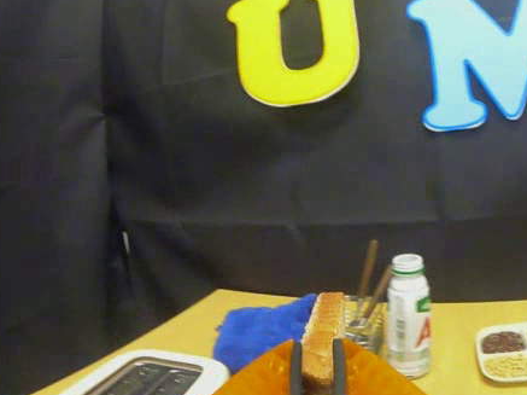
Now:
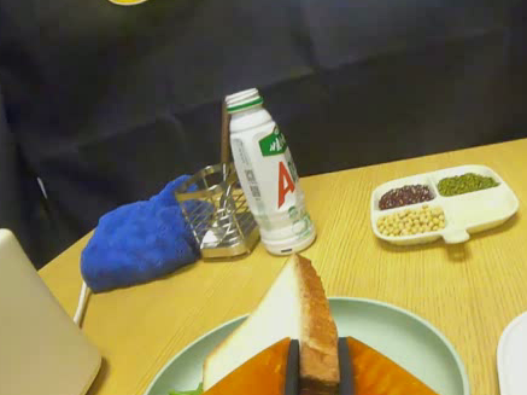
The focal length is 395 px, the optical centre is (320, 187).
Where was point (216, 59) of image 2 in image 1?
[350, 185]
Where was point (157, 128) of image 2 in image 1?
[274, 229]
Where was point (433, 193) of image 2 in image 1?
[526, 343]
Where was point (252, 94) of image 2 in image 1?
[417, 263]
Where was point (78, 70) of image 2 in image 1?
[201, 152]
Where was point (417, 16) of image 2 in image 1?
out of view
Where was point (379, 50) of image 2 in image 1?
[500, 204]
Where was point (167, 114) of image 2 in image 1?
[288, 219]
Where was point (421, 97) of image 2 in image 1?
[524, 249]
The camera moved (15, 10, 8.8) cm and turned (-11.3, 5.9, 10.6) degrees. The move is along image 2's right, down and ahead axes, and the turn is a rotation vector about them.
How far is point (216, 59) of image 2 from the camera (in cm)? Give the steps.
Match in image 1: (350, 185)
Lens distortion: too large to triangulate
Estimated depth ≈ 65.7 cm
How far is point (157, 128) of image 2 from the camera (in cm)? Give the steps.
Match in image 1: (274, 229)
Lens distortion: too large to triangulate
Estimated depth ≈ 74.2 cm
